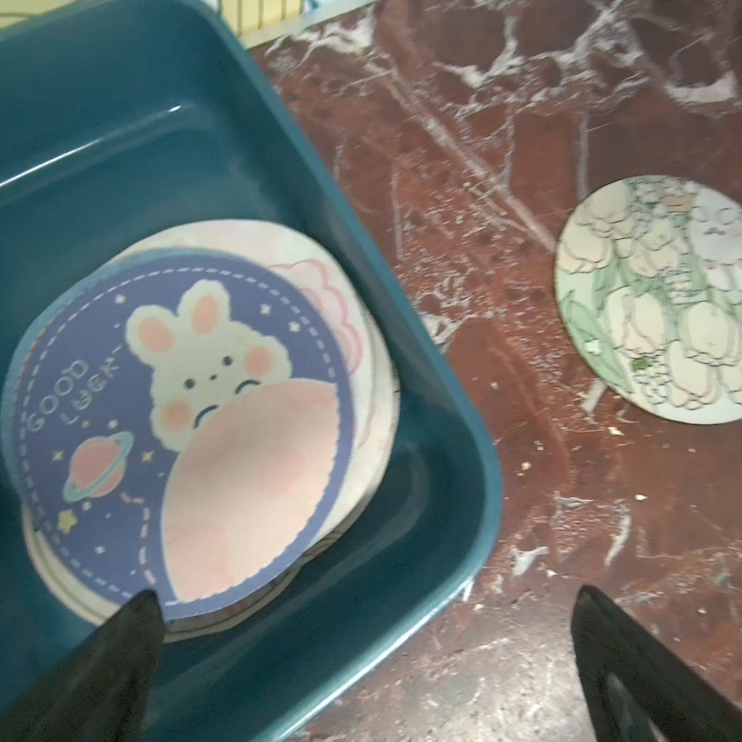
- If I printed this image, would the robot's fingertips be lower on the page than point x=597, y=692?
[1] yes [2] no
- [2] no
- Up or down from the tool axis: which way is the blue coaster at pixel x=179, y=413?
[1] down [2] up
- [1] down
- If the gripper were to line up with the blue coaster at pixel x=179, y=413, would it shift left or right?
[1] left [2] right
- [1] left
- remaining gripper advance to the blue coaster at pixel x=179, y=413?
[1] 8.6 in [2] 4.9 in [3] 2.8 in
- [2] 4.9 in
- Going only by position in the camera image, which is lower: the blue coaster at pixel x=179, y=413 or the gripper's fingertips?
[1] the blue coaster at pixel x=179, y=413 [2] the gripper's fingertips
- [2] the gripper's fingertips
